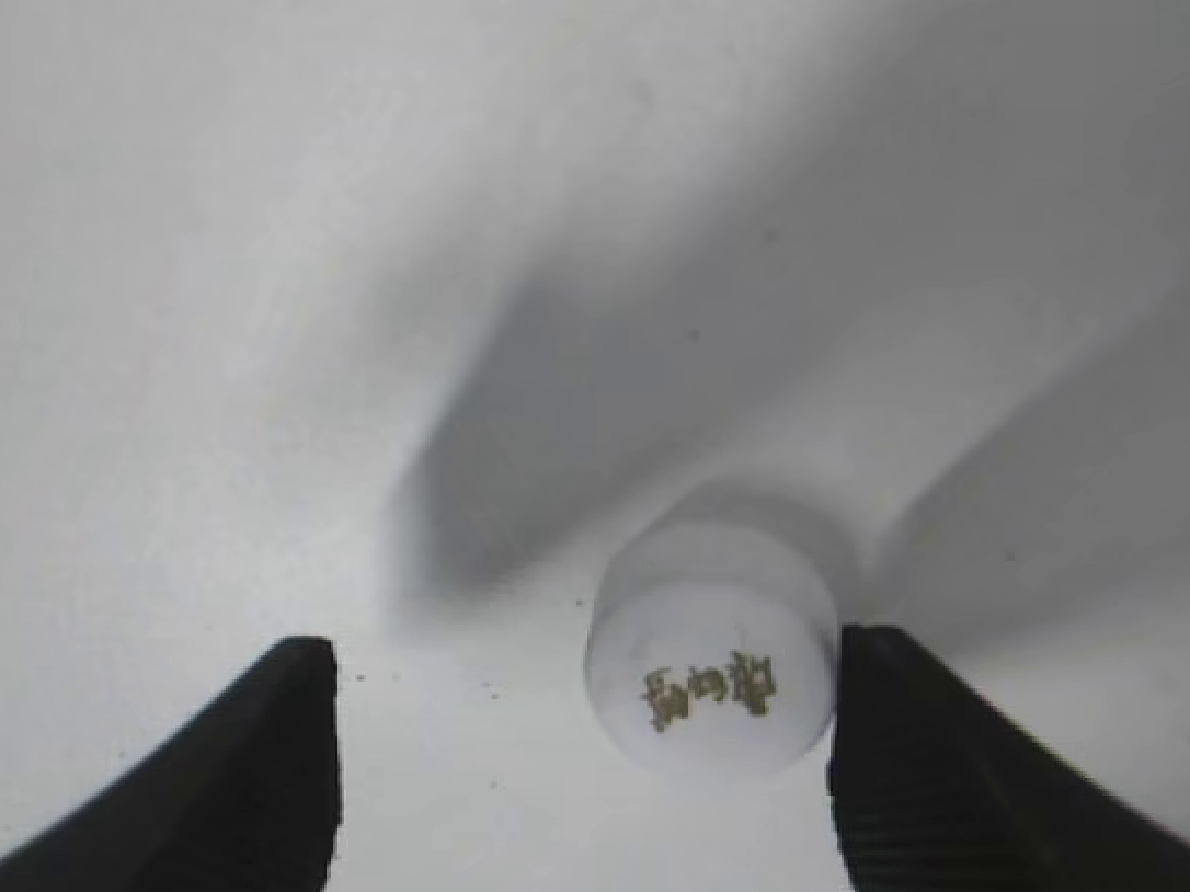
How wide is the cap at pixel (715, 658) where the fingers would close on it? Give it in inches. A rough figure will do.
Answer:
Approx. 1 inch
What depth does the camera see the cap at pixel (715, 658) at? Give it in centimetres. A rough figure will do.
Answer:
Approx. 10 centimetres
